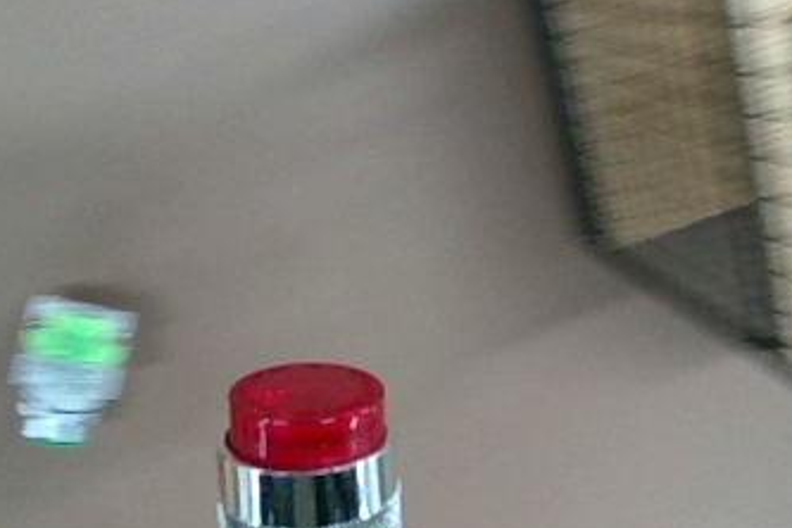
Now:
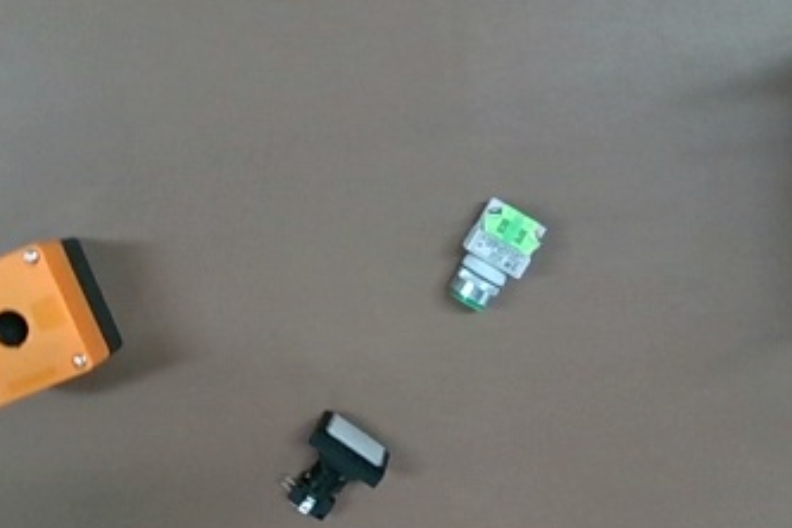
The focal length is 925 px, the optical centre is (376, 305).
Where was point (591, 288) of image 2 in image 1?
[222, 360]
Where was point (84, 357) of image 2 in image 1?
out of view
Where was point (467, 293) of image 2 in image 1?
[47, 430]
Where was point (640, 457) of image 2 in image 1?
out of view
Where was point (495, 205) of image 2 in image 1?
[45, 313]
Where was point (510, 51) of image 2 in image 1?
[2, 83]
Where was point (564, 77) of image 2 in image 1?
[94, 100]
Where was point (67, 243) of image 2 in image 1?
out of view
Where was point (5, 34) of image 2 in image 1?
out of view
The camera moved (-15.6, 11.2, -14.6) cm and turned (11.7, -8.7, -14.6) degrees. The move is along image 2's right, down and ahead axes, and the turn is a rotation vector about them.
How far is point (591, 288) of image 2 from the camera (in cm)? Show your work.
Same point in image 1: (222, 360)
Lens distortion: small
Corrected for the turn = (222, 360) rotated by (-11.7, 8.7, 14.6) degrees = (327, 527)
Disparity in x = 327 − 591 = -264 px
Pixels from centre = 327 − 376 = -49 px
Depth = (focal length × move right − pixels from centre × move ahead) / disparity = (925 × (-15.6) − (-49) × (-14.6)) / (-264) = (-14430 − 715.4) / (-264) = -15145.4 / (-264) = 57.4 cm
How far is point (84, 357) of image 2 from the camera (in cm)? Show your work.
Same point in image 1: out of view, so can't triangulate
Estimated depth ≈ 51.9 cm
